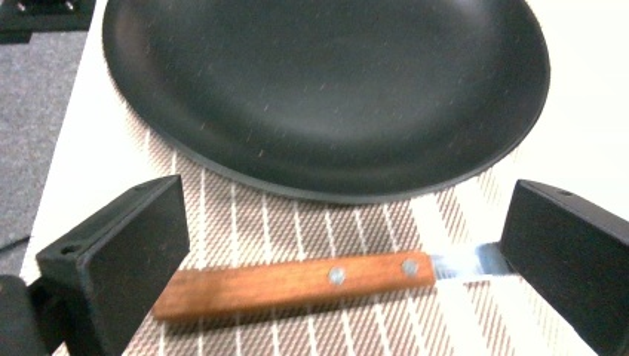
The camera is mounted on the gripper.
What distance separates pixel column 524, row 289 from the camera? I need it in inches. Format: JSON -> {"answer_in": 5}
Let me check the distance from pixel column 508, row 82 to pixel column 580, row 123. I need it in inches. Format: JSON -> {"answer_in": 2}
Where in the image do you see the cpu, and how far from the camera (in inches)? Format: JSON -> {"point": null, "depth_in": null}
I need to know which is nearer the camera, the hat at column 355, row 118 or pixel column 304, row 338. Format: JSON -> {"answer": null}
